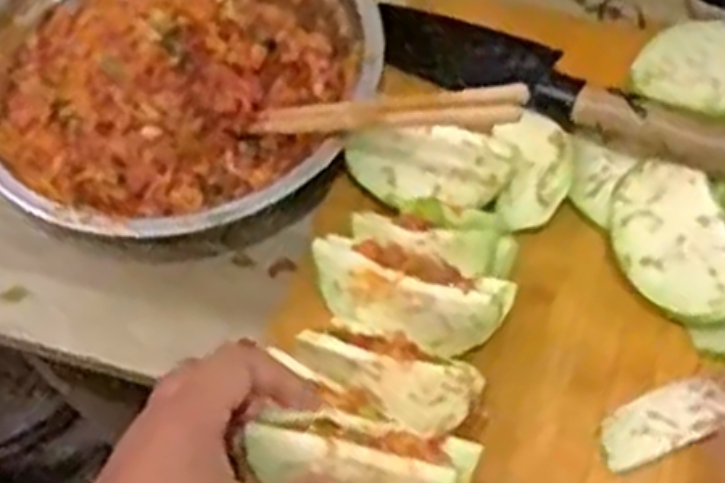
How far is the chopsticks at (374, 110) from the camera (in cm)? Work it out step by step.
Edges: (248, 131), (527, 103)
Real size ≈ 13.0 cm
Size in the image = sqrt((527 - 248)^2 + (131 - 103)^2) = 280 px
Focal length ≈ 1170 px
Distance from the camera = focal length * real size / size in the image = 1170 * 13.0 / 280 = 54.3 cm
